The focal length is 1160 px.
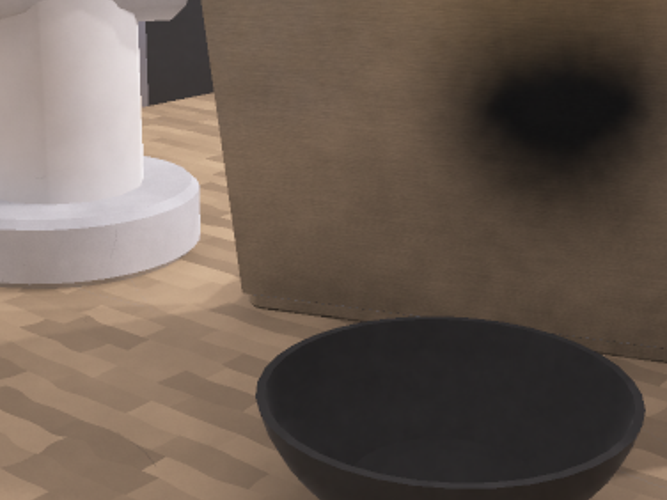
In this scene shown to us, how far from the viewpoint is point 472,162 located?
462 millimetres

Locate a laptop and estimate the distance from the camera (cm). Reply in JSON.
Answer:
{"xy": [618, 110], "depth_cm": 43.0}

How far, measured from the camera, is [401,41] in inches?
17.46

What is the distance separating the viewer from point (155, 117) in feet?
3.070

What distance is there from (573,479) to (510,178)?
165 mm

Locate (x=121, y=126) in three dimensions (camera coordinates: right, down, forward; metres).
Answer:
(-0.108, -0.063, 0.587)

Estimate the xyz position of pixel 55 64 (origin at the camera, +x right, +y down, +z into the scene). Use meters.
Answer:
(-0.134, -0.090, 0.558)

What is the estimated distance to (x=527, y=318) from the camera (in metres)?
0.495

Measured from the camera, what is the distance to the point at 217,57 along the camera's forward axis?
47.5 cm

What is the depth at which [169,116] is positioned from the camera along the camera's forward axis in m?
0.943

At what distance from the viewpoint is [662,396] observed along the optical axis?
45.6cm

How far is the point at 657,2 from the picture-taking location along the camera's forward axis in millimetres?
403

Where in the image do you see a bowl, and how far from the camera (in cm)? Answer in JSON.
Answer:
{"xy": [449, 426], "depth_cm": 41.7}
